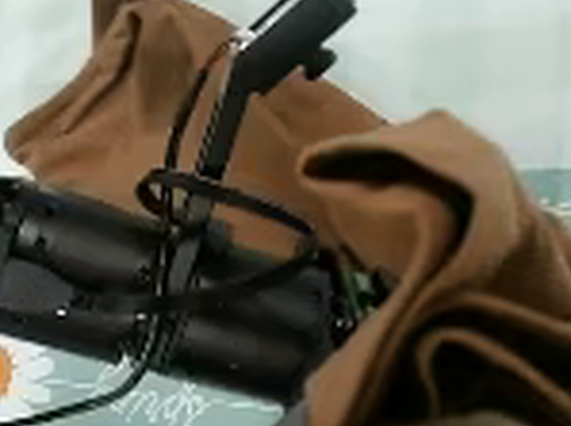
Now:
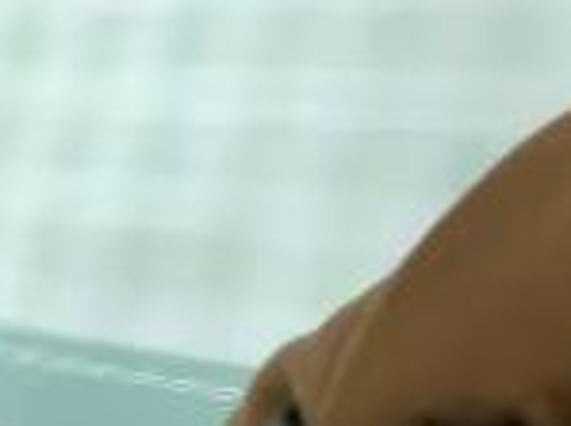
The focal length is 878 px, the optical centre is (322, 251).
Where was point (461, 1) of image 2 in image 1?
out of view
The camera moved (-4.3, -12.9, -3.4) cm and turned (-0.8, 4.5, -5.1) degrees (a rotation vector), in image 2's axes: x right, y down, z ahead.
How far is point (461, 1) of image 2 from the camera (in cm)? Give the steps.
Same point in image 1: out of view, so can't triangulate
Depth ≈ 54.7 cm
